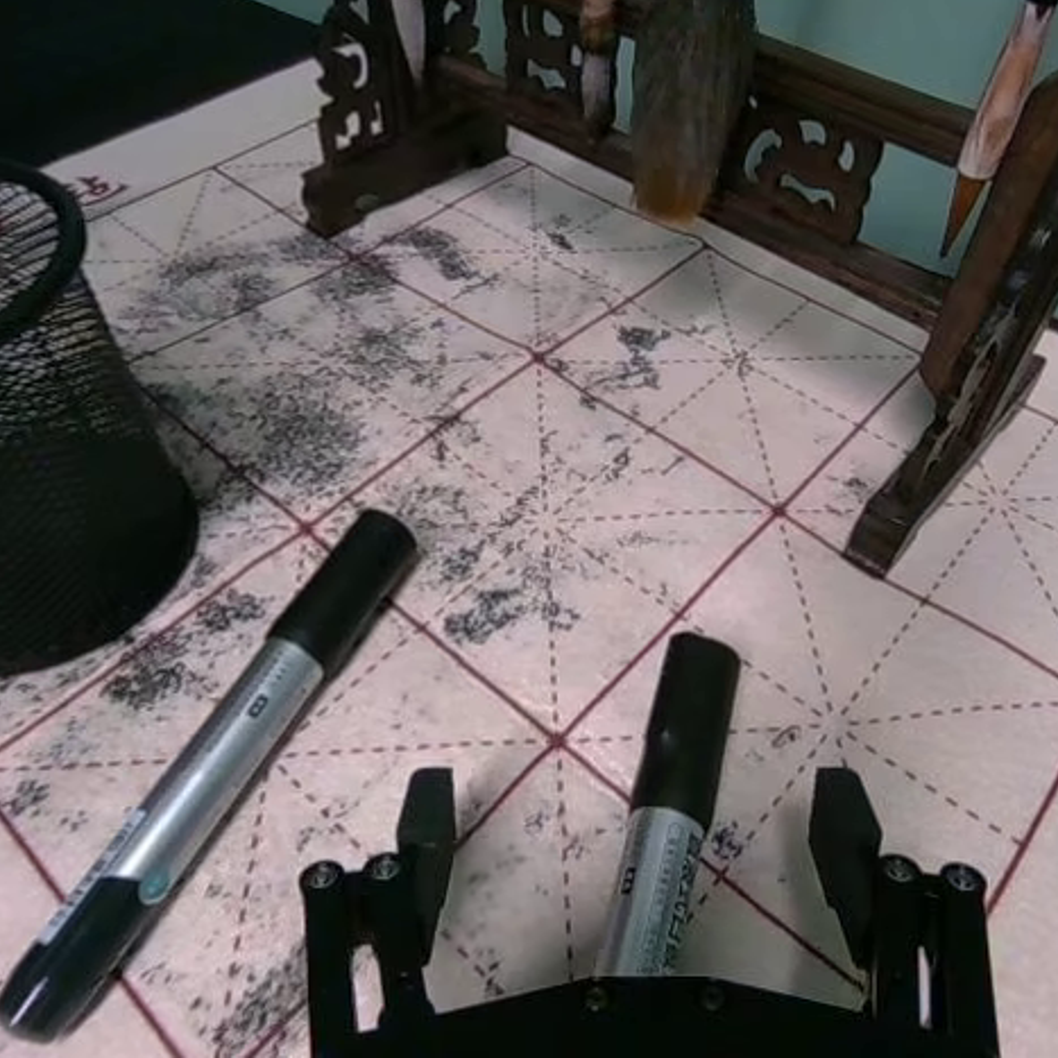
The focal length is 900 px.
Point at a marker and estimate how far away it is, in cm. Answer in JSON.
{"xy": [309, 649], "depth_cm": 22.4}
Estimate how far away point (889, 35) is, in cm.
33.0
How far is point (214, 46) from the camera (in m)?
0.48
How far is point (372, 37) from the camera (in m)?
0.34
